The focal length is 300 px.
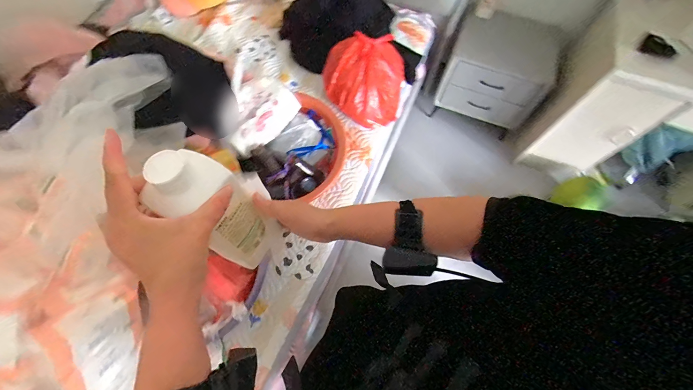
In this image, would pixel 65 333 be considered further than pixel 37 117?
No

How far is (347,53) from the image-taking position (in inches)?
41.37

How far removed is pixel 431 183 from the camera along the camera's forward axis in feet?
6.645

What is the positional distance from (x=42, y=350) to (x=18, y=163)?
39.5 cm

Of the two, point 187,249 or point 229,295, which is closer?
point 187,249

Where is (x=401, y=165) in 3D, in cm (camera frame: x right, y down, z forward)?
(37.1, -19.9, 205.6)

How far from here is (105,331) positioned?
1.904 ft

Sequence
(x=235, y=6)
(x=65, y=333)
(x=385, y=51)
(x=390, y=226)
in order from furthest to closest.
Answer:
(x=235, y=6) > (x=385, y=51) > (x=65, y=333) > (x=390, y=226)

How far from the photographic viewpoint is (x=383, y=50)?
109.1cm

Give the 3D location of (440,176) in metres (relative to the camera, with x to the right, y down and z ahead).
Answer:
(0.610, -0.120, 1.961)

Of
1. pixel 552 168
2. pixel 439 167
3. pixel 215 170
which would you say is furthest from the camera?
pixel 439 167

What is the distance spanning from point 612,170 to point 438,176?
0.974 m

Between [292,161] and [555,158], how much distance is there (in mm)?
1638

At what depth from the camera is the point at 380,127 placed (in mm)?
1223

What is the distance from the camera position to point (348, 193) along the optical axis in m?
1.077

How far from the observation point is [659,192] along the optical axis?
1.512 m

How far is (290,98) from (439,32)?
101.3cm

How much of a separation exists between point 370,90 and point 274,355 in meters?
0.937

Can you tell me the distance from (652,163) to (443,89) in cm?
128.1

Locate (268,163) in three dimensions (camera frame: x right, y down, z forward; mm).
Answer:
(-237, -95, 925)

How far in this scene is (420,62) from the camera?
4.967 ft

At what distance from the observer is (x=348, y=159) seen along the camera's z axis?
1101mm

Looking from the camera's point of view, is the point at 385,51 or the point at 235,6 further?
the point at 235,6
